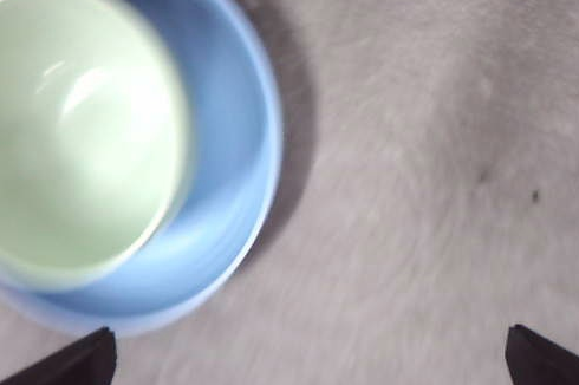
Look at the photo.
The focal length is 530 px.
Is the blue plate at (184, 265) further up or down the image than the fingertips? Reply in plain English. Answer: In the image, the blue plate at (184, 265) appears further up.
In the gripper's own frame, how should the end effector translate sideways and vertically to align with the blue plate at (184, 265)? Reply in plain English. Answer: To center the blue plate at (184, 265) on the tool axis, the gripper moves 6.8 centimetres to the left and 5.5 centimetres down.
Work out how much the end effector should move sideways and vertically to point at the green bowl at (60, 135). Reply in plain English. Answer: That's 13.7 centimetres to the left and 0.7 centimetres up.
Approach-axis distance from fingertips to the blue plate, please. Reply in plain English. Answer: Something like 15.2 centimetres.
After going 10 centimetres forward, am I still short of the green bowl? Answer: yes
